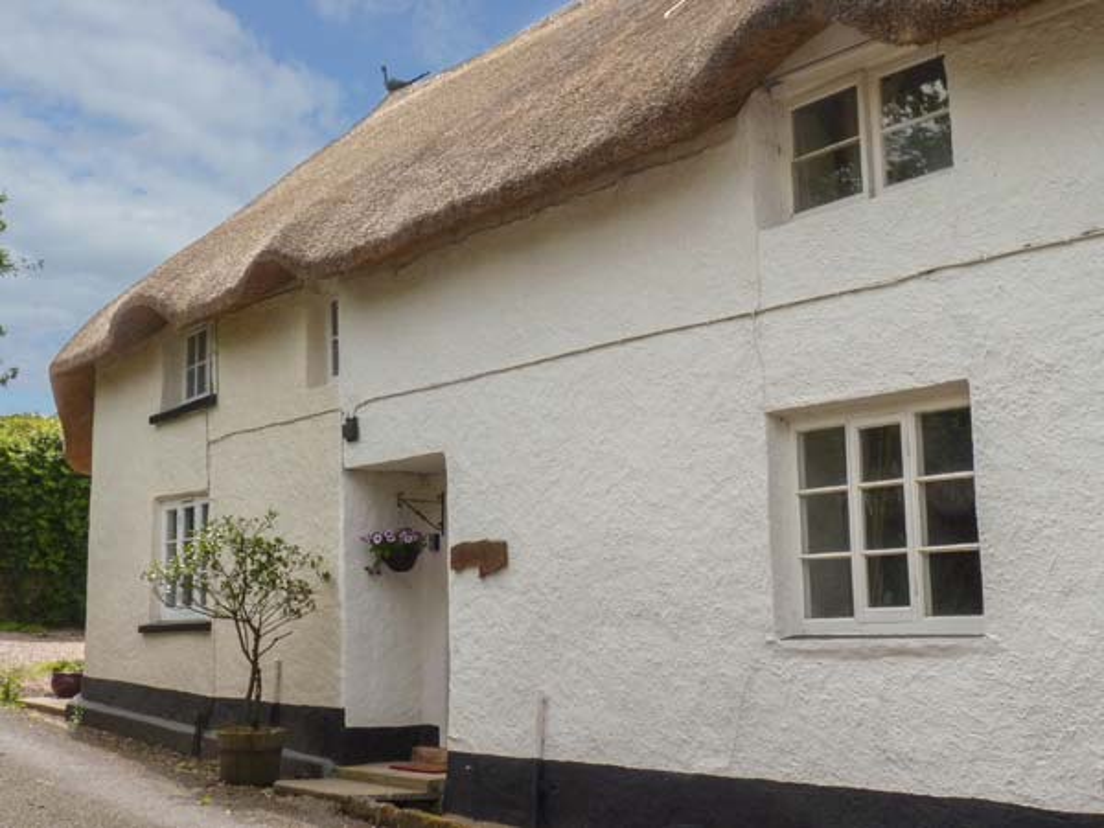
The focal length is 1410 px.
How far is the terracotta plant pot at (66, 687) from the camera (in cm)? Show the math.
Edges: (50, 684), (82, 684)
True span: about 33.7 cm
Span in pixels = 82 - 50 = 32 px
Distance = focal length * true span / span in pixels = 1410 * 33.7 / 32 = 1484.9 cm
